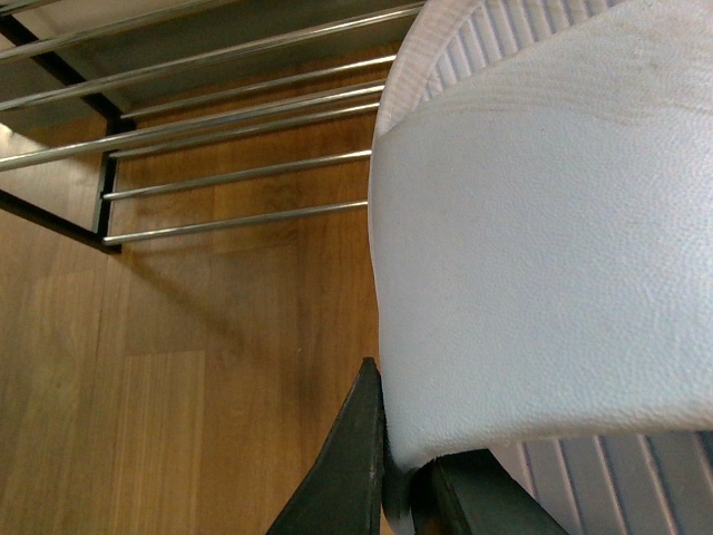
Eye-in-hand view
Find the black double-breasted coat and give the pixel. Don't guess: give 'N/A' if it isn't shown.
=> N/A
Tell me how far it is between the pale blue slide near <546, 246> and the spot at pixel <687, 309>. A rough figure will do. Don't guess: give 'N/A' if it isn't shown.
=> 2 cm
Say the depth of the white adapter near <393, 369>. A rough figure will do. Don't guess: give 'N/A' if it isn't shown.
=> N/A
Give the depth of the spot at pixel <564, 265> relative to the camera. A rough figure will do.
=> 6 cm
